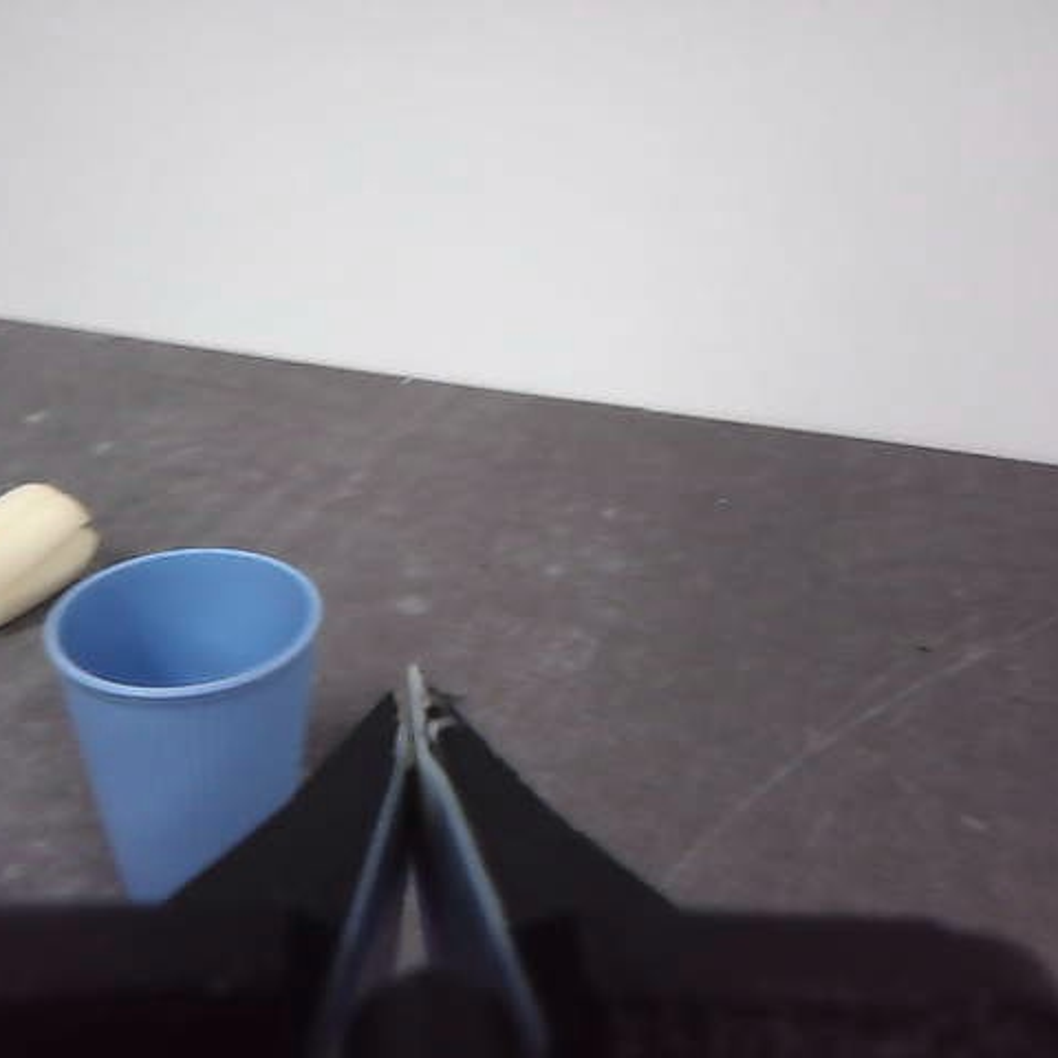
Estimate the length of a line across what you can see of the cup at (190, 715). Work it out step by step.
Physical size: about 6.9 cm
Edges: (83, 749), (312, 677)
Size in the image = sqrt((312 - 83)^2 + (749 - 677)^2) = 240 px
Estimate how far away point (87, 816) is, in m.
0.377
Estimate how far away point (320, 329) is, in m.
0.817
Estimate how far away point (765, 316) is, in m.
0.698
